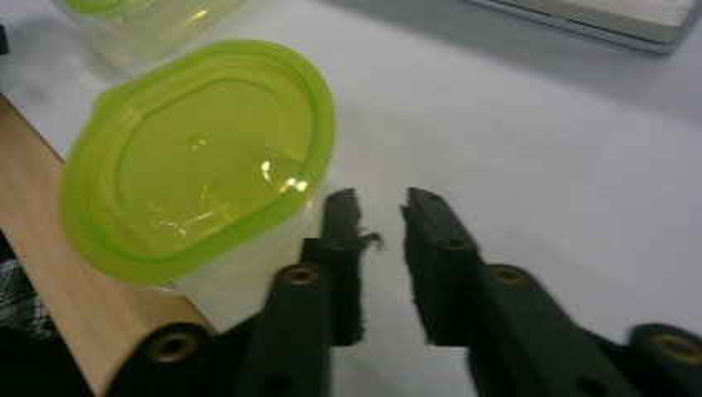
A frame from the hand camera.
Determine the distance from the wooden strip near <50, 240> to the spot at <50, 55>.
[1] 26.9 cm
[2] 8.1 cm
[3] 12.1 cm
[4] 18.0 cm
4
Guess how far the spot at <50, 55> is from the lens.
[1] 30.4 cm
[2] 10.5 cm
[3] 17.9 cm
1
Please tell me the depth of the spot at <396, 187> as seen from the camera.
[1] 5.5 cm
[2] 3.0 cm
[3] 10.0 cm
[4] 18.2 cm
4
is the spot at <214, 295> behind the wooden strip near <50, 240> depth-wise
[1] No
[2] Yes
1
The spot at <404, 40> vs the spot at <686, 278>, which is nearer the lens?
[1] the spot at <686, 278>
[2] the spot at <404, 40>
1
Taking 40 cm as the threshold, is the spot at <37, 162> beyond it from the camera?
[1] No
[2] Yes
1
